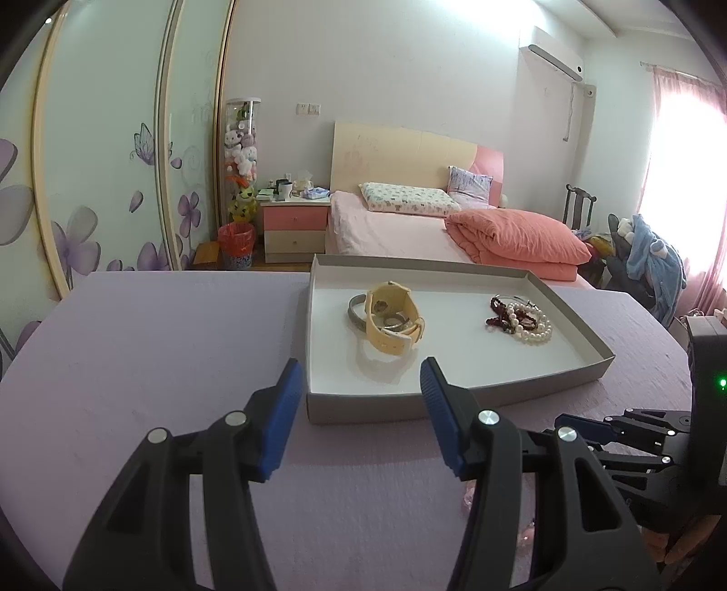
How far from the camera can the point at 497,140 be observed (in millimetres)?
1983

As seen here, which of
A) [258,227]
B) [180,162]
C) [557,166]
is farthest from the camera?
[557,166]

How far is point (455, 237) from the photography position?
1.431m

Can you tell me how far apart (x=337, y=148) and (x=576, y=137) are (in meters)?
2.611

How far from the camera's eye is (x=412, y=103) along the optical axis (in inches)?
69.04

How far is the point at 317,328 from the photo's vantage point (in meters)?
0.264

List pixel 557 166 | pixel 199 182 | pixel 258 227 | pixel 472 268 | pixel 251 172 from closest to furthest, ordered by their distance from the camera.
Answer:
pixel 472 268 < pixel 199 182 < pixel 251 172 < pixel 258 227 < pixel 557 166

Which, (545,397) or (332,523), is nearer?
(332,523)

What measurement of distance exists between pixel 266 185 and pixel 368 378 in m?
2.061

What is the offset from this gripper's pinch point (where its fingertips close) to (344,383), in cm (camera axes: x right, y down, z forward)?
(-1.4, 3.3, 8.2)

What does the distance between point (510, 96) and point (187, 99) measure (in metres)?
2.500

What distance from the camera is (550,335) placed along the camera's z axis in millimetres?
290

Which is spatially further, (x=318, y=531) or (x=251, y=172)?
(x=251, y=172)

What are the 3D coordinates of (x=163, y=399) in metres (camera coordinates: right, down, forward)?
(-0.156, 0.081, 0.168)

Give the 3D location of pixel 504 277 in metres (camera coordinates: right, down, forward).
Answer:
(0.212, -0.029, 0.378)

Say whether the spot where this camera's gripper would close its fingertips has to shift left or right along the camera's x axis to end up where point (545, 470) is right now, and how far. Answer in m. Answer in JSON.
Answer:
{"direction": "right", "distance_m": 0.055}

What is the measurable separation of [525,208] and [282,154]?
231.7cm

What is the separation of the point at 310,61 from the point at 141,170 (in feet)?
4.718

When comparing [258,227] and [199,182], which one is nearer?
[199,182]

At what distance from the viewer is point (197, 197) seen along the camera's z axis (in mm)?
1468

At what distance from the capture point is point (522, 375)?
0.767 feet

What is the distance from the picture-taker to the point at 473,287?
1.196 feet

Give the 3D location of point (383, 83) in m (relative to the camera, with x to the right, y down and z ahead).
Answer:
(0.160, -1.590, 1.639)

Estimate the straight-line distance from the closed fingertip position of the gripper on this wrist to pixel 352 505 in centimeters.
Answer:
8.9

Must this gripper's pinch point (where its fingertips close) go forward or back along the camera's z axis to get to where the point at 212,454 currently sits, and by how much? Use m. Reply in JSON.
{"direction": "back", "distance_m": 0.074}

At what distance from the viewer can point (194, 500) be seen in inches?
4.40

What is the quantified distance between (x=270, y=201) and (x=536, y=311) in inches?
67.48
